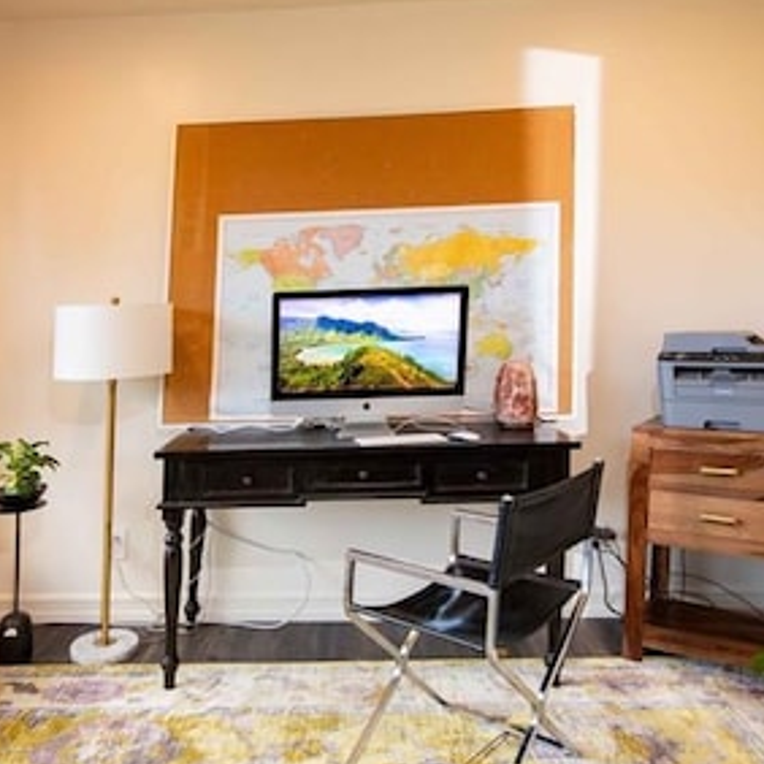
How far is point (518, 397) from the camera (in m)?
2.660
